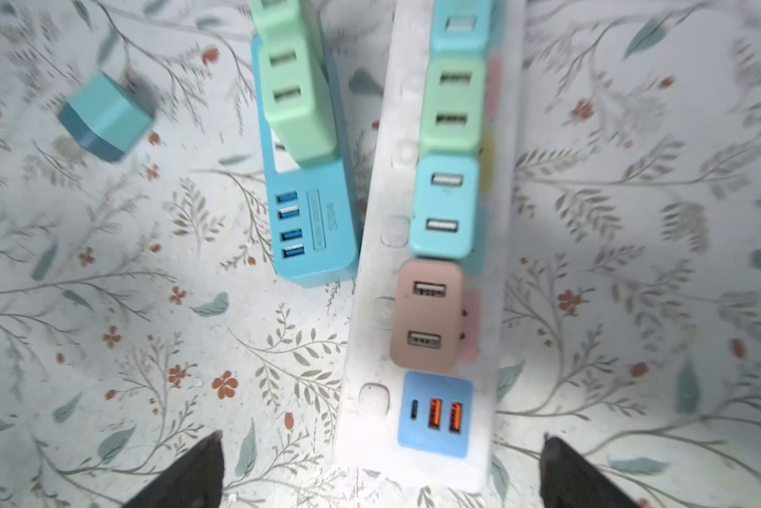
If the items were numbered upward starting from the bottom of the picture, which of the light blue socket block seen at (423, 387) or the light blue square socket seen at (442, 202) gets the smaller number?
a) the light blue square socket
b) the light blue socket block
b
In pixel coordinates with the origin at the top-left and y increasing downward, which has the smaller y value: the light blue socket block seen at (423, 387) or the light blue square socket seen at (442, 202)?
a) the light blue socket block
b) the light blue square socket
b
